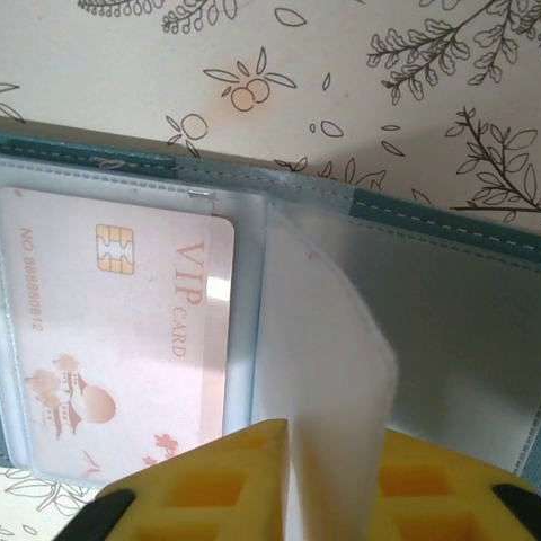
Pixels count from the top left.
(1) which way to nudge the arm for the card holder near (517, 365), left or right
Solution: Right.
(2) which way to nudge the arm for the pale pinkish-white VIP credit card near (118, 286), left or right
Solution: Left.
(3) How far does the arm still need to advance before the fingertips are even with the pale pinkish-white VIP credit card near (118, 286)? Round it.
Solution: ~2cm.
